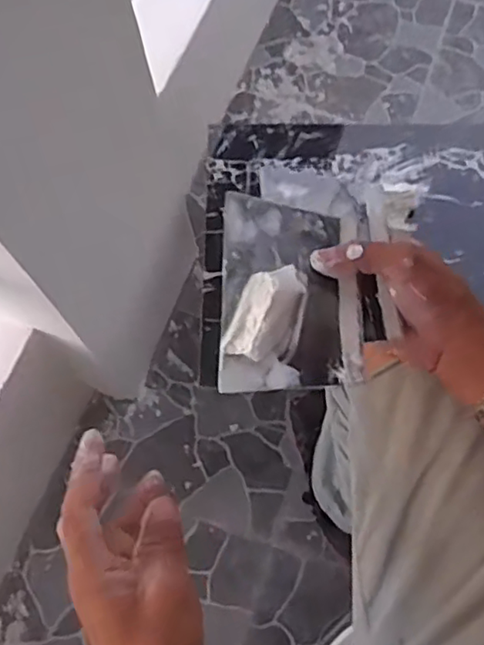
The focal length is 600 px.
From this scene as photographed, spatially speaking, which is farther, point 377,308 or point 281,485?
point 281,485

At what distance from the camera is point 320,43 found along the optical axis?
126.7 cm

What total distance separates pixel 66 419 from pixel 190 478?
0.673 ft

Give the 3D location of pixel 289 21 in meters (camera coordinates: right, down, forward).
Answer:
(0.102, -0.621, 1.292)

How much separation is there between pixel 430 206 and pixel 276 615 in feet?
2.049

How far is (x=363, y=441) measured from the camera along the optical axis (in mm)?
487

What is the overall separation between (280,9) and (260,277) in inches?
43.35

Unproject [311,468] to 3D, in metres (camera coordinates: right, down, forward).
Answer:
(0.096, 0.201, 0.814)

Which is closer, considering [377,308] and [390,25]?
[377,308]

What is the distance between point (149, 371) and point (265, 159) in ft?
1.231

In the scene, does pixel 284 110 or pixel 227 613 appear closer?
pixel 227 613

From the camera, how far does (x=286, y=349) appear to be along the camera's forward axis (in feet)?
1.311

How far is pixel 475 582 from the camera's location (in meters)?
0.434

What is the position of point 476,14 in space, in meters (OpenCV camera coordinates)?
(0.489, -0.639, 1.257)

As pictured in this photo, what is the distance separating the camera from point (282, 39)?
1273 mm

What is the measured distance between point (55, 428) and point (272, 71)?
2.654 ft

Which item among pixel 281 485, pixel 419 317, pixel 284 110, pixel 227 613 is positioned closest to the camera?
pixel 419 317

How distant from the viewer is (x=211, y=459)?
0.920 m

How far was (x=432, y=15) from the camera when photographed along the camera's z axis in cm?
127.9

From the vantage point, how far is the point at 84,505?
1.182ft

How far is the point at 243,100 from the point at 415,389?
89.3 centimetres

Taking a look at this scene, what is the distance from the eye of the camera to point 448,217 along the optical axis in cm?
86.2

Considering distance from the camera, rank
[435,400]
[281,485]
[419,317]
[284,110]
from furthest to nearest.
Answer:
[284,110], [281,485], [435,400], [419,317]
